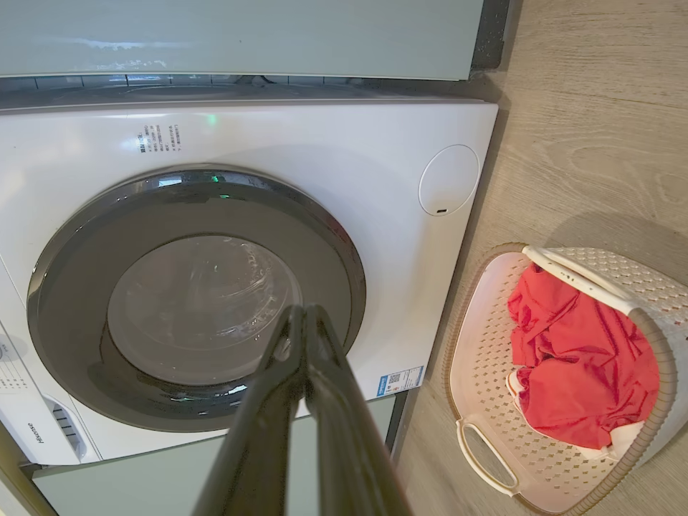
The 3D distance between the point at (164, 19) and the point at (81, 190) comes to 21.5 cm.
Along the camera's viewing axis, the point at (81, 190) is 37.8 cm out.
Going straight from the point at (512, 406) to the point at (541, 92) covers 44.3 cm.
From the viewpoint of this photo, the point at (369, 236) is 56.3 cm away.
